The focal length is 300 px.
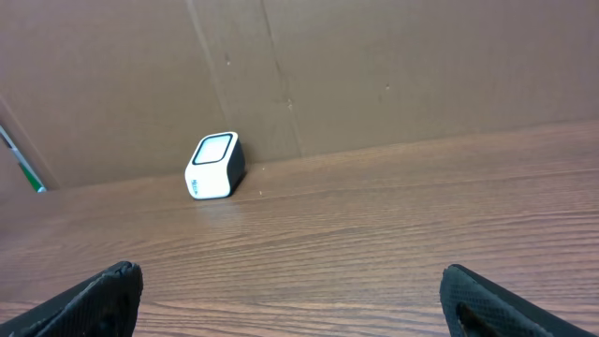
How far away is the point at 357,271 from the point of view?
339 mm

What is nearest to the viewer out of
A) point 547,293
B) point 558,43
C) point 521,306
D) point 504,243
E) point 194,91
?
point 521,306

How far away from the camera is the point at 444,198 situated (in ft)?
1.37

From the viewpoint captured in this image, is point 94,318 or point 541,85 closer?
point 94,318

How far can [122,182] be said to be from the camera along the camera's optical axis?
799 millimetres

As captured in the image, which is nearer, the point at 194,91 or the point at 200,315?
the point at 200,315

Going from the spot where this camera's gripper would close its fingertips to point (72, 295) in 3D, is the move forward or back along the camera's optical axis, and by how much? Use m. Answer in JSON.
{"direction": "back", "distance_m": 0.028}

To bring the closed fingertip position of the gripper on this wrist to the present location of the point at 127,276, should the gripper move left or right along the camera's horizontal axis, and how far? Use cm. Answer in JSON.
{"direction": "left", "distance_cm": 4.6}

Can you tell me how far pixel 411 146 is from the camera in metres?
0.59

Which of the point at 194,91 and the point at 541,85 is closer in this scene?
the point at 541,85

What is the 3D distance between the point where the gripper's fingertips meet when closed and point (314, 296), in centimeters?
24.8

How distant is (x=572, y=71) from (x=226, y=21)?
0.60 meters

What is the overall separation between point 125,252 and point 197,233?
0.397ft

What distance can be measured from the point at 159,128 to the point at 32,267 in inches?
14.00

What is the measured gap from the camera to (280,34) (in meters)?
0.56

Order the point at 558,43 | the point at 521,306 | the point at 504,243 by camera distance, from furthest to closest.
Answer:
the point at 558,43, the point at 504,243, the point at 521,306

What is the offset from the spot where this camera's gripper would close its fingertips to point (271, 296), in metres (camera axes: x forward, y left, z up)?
(0.239, 0.027, -0.107)

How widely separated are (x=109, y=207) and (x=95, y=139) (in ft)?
0.74

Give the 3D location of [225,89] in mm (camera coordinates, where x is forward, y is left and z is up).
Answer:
(635, 150, 163)

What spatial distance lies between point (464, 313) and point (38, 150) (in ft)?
3.59

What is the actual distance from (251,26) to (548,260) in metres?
0.55

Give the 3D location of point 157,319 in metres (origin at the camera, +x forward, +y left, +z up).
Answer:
(0.341, 0.157, -0.173)

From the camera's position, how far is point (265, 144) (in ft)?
2.22

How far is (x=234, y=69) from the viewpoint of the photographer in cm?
61.0

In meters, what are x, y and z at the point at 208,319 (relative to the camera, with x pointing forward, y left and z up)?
(0.324, 0.095, -0.164)

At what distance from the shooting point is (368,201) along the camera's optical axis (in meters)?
0.46

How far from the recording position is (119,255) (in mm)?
480
